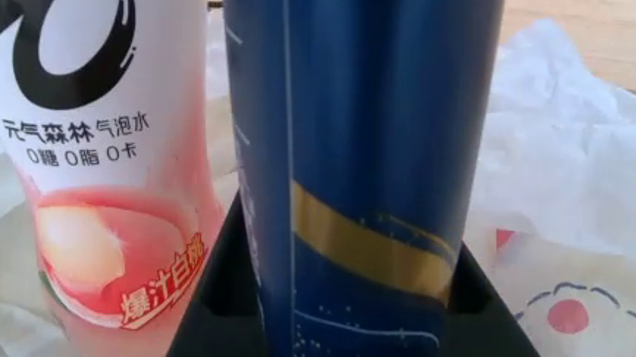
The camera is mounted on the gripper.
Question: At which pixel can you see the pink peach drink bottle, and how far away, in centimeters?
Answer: (78, 146), 9.0cm

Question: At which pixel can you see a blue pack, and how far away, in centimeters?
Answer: (363, 146), 5.0cm

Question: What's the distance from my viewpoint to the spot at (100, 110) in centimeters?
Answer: It's about 8.7cm away.

